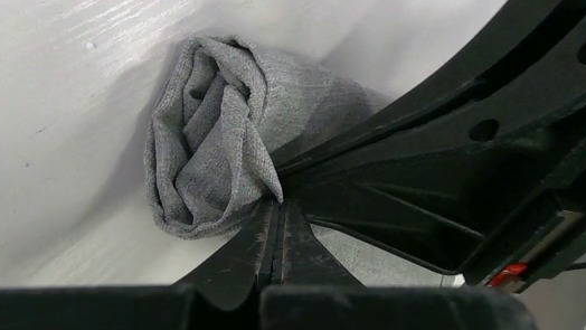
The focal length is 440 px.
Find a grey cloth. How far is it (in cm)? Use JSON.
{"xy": [242, 106], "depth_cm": 14.2}
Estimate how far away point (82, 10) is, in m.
0.133
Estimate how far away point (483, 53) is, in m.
0.141
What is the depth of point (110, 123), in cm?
14.8
